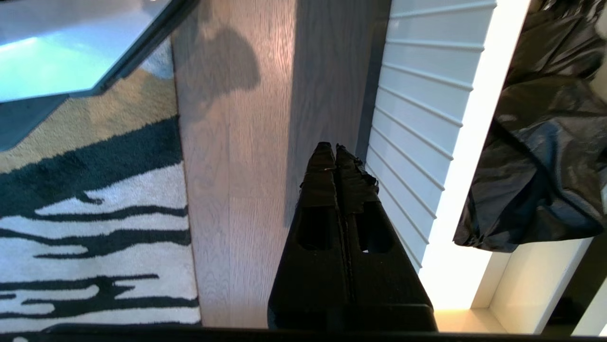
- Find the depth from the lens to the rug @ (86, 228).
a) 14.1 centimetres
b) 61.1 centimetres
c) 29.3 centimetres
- b) 61.1 centimetres
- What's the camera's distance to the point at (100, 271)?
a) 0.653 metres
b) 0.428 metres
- a) 0.653 metres
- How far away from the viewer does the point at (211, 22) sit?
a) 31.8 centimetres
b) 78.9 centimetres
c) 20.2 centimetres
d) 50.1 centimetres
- d) 50.1 centimetres
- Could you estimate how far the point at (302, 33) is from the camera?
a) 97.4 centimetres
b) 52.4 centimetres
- b) 52.4 centimetres
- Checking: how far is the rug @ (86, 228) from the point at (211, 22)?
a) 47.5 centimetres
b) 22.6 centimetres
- a) 47.5 centimetres
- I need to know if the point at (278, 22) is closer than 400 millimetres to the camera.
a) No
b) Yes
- a) No
